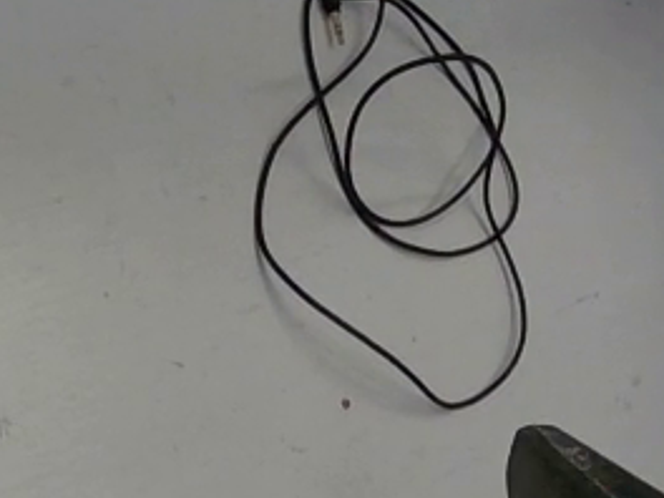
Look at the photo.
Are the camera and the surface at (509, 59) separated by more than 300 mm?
Yes.
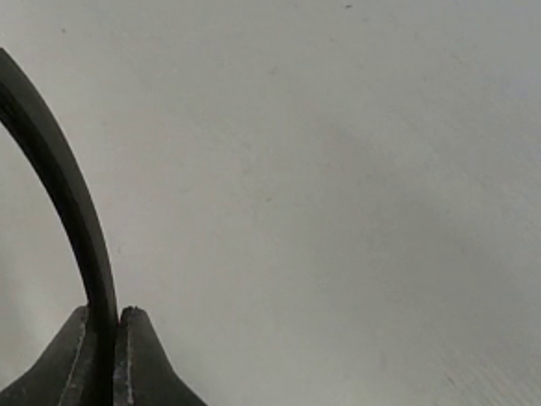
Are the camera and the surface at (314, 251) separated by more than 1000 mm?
No.
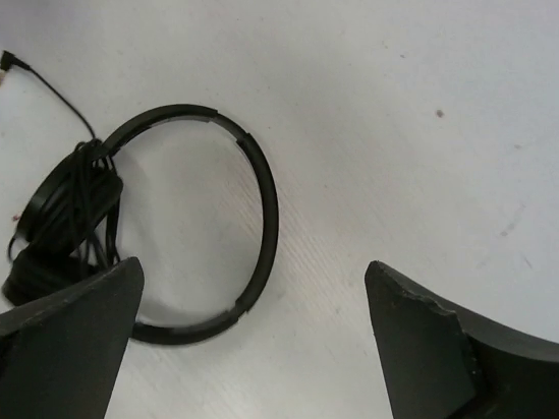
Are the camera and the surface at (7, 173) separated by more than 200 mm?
Yes.
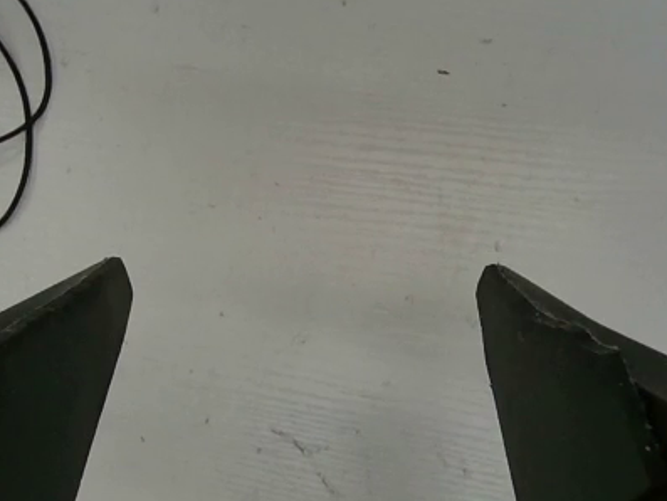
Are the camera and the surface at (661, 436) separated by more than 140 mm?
No.
